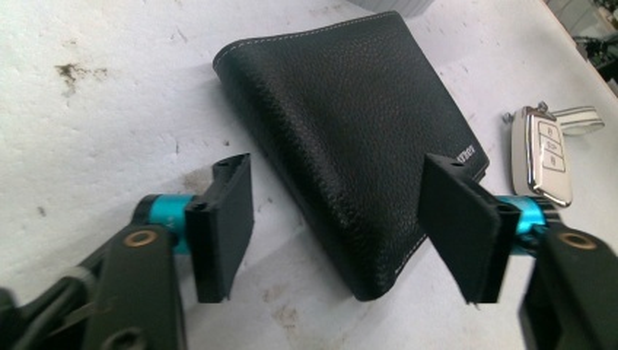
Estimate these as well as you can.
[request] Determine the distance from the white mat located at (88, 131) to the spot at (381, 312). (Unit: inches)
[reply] The white mat located at (88, 131) and the spot at (381, 312) sit about 4.5 in from each other.
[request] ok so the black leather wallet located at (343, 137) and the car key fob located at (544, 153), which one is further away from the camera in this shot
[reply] Given the black leather wallet located at (343, 137) and the car key fob located at (544, 153), the farther one from the lens is the car key fob.
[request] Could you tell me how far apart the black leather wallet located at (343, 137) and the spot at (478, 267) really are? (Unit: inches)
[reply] The vector from the black leather wallet located at (343, 137) to the spot at (478, 267) has a length of 2.5 in.
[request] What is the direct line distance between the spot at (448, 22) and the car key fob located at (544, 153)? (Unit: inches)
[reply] The distance separating the spot at (448, 22) and the car key fob located at (544, 153) is roughly 4.6 in.
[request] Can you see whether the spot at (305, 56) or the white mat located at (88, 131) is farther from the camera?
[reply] Of the two, the spot at (305, 56) and the white mat located at (88, 131), the farther is the spot at (305, 56).
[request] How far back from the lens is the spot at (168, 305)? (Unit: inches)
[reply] The depth of the spot at (168, 305) is 1.9 in.
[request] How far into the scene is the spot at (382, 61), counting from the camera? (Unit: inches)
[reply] The depth of the spot at (382, 61) is 5.8 in.
